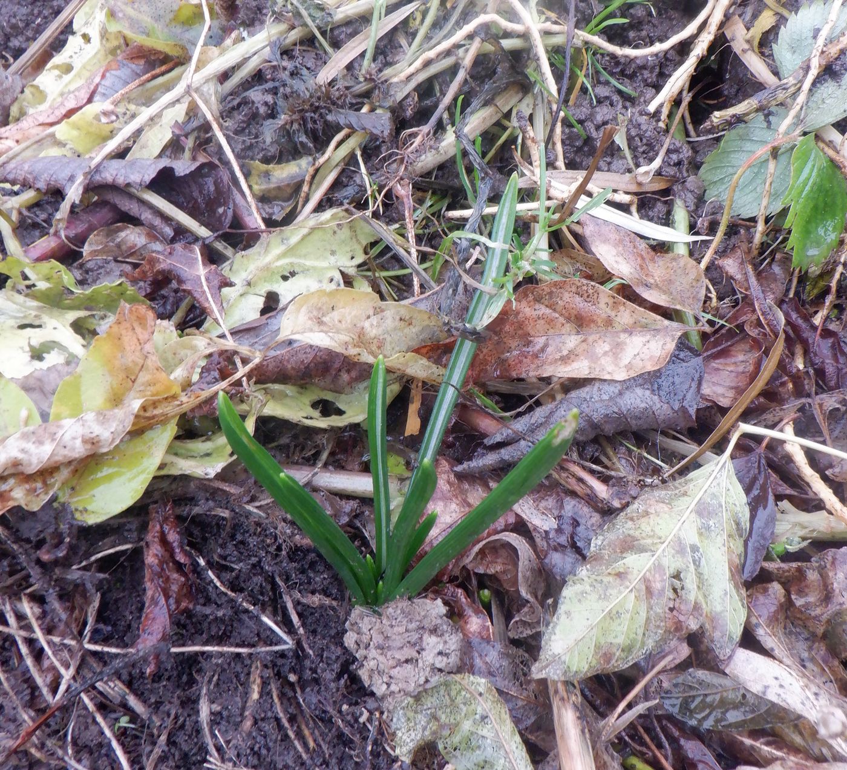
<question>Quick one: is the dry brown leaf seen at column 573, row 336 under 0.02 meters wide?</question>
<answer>no</answer>
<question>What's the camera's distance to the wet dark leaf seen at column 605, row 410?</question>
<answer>23.5 centimeters</answer>
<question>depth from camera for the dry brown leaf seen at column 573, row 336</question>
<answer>24.2 centimeters</answer>
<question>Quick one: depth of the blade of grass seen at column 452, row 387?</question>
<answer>22.5 centimeters</answer>
